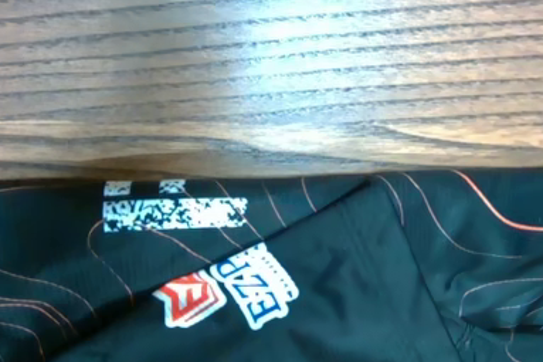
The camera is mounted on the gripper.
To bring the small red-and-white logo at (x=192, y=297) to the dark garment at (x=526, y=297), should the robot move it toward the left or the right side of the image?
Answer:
right
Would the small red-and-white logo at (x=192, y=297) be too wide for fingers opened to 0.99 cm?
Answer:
yes
